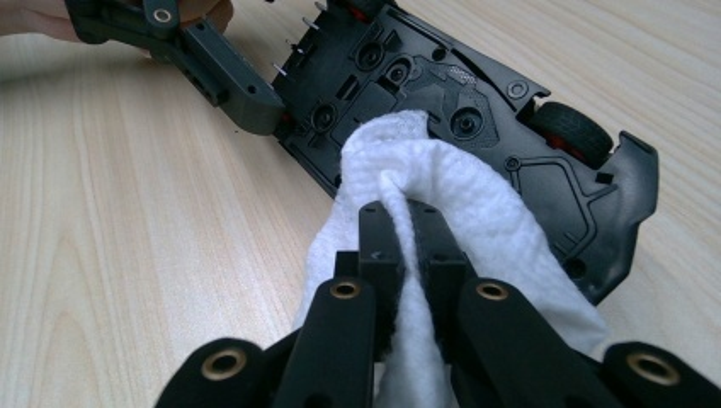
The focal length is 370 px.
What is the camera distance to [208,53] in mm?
123

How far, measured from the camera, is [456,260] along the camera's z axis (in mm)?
73

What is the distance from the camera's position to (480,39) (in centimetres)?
20.5

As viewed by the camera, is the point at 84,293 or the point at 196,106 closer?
the point at 84,293

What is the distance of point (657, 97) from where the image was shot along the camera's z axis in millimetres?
163

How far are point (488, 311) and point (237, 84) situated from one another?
10.4 centimetres

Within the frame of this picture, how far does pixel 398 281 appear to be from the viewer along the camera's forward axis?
75 mm

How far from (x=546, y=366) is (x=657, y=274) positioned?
100mm

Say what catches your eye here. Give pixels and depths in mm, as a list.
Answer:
- folded white wipe (442,204): 103 mm

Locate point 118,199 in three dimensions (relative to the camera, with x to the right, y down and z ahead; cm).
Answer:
(-11.6, -0.2, 17.6)

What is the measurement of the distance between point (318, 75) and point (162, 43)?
60 millimetres

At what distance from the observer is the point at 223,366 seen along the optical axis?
0.056 metres

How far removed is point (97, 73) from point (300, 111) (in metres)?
0.178

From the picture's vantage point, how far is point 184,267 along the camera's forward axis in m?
0.149

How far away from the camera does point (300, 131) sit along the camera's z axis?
161 millimetres

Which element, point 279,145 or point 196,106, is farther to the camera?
point 196,106

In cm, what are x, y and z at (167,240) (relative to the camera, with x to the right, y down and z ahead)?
(-8.2, 1.6, 15.8)

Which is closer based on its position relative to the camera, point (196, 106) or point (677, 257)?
point (677, 257)
